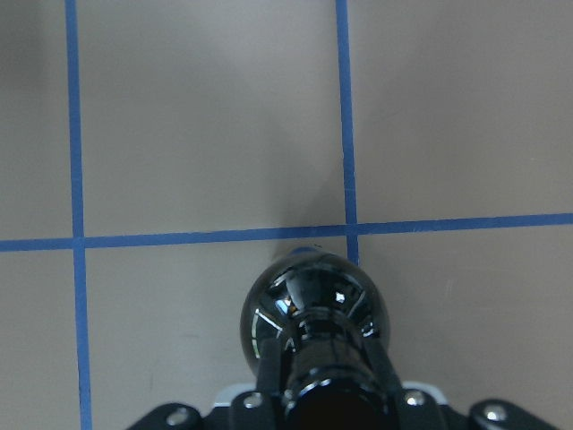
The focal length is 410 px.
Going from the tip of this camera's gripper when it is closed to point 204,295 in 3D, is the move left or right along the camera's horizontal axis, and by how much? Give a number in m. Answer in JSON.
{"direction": "left", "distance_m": 0.088}

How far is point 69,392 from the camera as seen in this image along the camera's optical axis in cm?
36.5

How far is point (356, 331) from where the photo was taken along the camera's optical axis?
15.4 cm

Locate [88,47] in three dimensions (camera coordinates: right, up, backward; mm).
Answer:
(-181, 149, -369)

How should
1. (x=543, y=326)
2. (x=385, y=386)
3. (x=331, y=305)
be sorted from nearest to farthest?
(x=385, y=386), (x=331, y=305), (x=543, y=326)

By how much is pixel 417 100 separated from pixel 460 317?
0.20 metres

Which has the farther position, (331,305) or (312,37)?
(312,37)

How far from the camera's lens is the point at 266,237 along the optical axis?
0.36m

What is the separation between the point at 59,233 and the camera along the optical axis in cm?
36.7

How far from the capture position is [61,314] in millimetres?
366

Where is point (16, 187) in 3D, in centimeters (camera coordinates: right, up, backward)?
(-24.4, 2.4, -36.8)

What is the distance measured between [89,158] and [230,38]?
0.16m

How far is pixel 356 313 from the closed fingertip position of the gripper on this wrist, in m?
0.03

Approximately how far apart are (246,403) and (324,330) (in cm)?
4.4

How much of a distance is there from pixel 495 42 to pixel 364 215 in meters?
0.19

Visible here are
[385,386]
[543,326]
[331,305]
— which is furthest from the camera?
[543,326]

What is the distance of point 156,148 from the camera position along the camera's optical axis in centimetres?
36.8

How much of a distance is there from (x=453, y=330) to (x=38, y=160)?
0.40m

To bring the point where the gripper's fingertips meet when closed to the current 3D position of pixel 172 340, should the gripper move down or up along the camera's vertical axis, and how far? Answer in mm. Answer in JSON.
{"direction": "down", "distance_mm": 53}

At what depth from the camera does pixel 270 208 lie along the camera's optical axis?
366mm

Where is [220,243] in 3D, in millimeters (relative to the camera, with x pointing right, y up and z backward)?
(-62, -26, -366)

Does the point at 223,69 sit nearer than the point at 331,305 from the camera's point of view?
No

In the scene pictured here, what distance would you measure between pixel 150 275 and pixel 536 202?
0.35 metres

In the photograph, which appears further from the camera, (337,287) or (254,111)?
(254,111)

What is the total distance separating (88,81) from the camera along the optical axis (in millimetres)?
369

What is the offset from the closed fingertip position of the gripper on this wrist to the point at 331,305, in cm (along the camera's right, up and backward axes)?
(0.6, 1.9, -1.9)

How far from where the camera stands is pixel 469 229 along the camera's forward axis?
36.4cm
